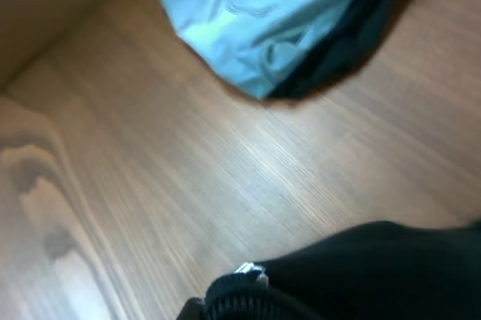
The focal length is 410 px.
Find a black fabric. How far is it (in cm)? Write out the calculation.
Pixel: (354, 39)
Endpoints: (342, 15), (377, 45)
Apparent size = √((377 - 342)² + (45 - 15)²) = 46 px
True size ≈ 5.3 cm
Depth = focal length × true size / apparent size = 410 × 5.3 / 46 = 47.2 cm
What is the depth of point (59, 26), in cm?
67.0
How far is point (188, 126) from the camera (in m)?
0.519
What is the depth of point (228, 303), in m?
0.085
